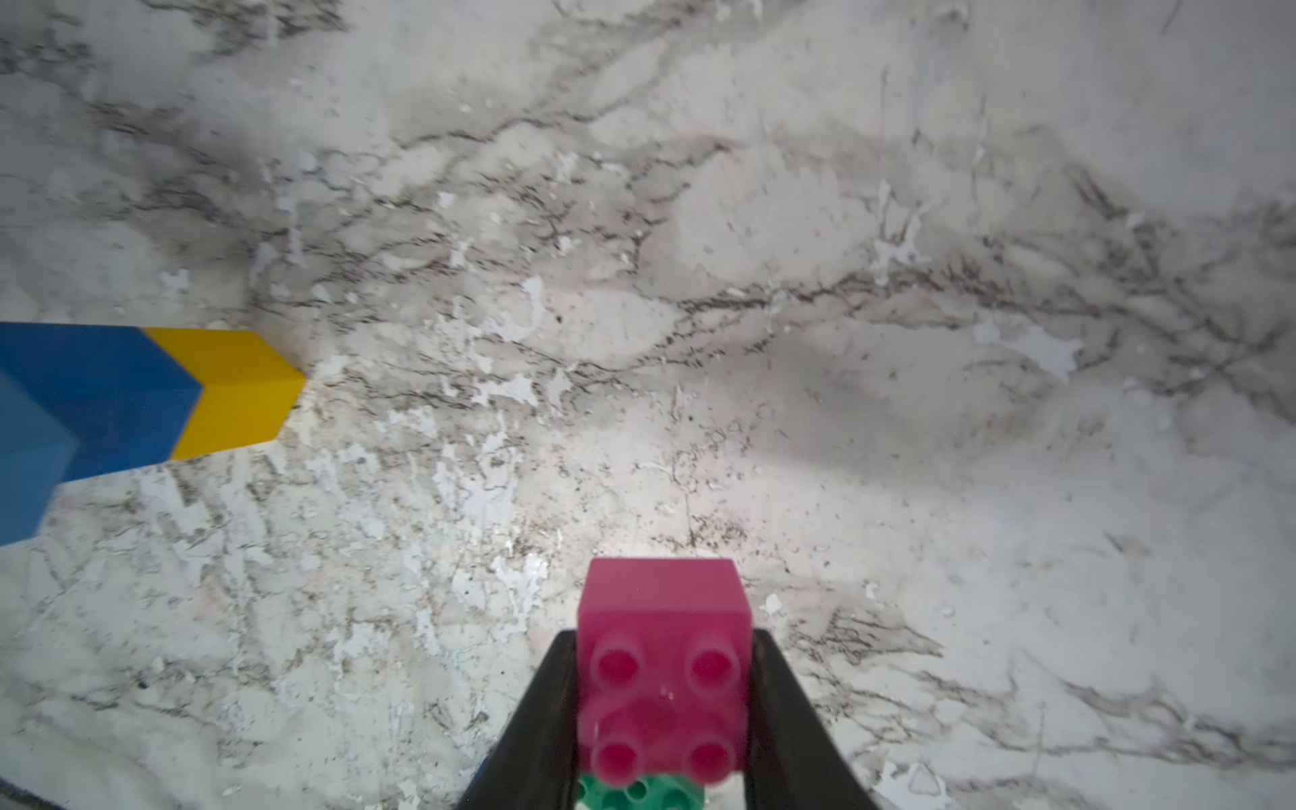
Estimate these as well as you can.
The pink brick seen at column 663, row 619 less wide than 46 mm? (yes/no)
yes
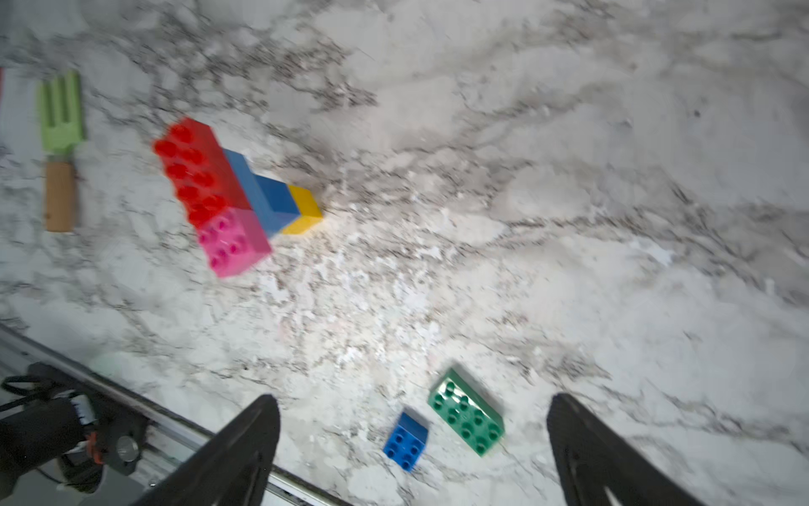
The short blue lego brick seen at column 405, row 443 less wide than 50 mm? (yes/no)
yes
